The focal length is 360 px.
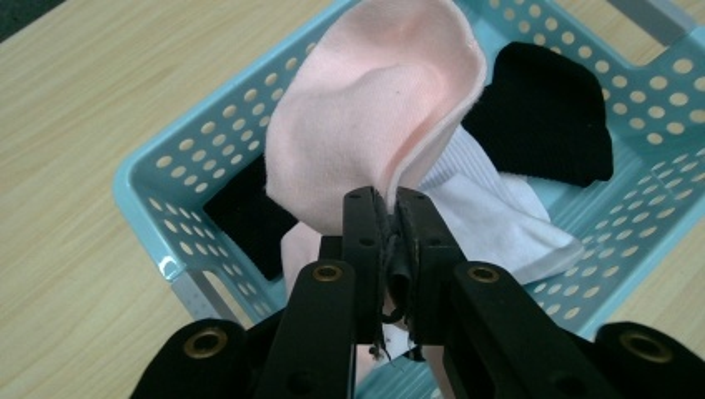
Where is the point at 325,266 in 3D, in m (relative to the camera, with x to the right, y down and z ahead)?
(-0.006, 0.014, 0.074)

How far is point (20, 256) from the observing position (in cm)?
25.6

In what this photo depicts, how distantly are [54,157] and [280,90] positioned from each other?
0.19 metres

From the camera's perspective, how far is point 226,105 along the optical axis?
199 mm

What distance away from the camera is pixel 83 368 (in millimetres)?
238

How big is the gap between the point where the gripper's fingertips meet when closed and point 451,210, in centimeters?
12.3

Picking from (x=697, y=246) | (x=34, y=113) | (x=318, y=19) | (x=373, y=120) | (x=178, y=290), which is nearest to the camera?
(x=373, y=120)

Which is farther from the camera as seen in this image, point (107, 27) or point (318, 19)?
point (107, 27)

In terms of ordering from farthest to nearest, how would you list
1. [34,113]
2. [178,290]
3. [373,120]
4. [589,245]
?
[34,113] → [589,245] → [178,290] → [373,120]

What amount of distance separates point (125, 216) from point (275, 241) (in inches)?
3.67

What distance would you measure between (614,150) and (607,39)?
4.07 inches

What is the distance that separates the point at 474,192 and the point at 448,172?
0.03m

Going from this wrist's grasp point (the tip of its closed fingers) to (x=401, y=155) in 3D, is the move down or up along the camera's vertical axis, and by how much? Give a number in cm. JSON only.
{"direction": "up", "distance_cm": 2.2}

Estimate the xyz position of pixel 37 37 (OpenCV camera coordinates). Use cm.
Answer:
(-26.1, -13.5, 29.7)

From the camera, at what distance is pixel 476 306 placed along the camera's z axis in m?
0.06

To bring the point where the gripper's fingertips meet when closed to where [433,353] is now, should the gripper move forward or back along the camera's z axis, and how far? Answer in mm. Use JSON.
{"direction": "back", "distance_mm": 29}

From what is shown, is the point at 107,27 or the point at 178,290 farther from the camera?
the point at 107,27

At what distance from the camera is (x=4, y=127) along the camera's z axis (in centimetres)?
27.9

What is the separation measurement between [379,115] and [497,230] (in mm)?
137

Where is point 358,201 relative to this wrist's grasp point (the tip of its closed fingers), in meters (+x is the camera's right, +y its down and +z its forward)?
(-0.008, -0.007, -0.011)

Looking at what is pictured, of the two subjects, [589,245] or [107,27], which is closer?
[589,245]

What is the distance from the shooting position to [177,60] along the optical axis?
0.29 m

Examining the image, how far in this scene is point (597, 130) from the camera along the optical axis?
0.833ft

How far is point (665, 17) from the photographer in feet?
0.67

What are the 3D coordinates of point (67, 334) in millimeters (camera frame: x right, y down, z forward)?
(-194, 92, 243)

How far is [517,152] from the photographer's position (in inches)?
9.51

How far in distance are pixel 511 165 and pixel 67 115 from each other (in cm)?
33.6
